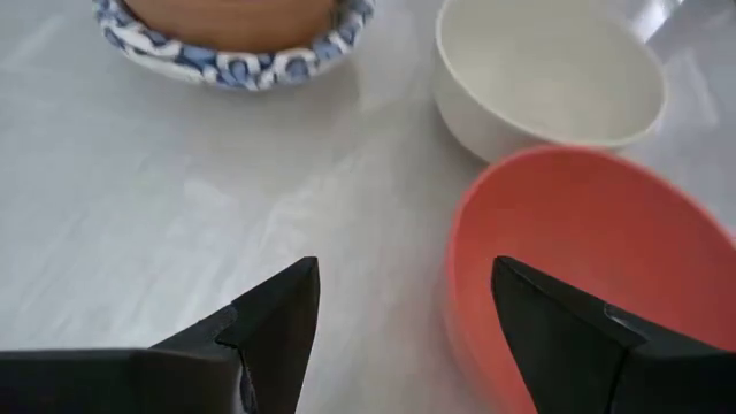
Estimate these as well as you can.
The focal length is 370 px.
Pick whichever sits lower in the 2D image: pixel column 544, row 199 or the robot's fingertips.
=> The robot's fingertips are lower in the 2D image.
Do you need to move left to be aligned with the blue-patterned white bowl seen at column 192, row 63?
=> yep
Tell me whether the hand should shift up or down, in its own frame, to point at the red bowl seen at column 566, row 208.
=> In the gripper frame, the vertical direction toward the red bowl seen at column 566, row 208 is down.
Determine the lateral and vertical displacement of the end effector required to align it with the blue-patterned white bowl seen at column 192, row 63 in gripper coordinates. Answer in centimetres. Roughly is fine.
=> Shift 12 centimetres to the left and 6 centimetres up.
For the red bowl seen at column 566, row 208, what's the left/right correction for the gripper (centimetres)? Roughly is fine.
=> About 11 centimetres to the right.
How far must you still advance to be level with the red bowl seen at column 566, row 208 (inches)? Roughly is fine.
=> Estimated 5 inches.
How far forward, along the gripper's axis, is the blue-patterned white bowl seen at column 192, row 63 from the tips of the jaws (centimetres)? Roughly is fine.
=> About 14 centimetres, forward only.
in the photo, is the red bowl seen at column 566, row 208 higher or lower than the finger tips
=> The red bowl seen at column 566, row 208 is higher in the photo.
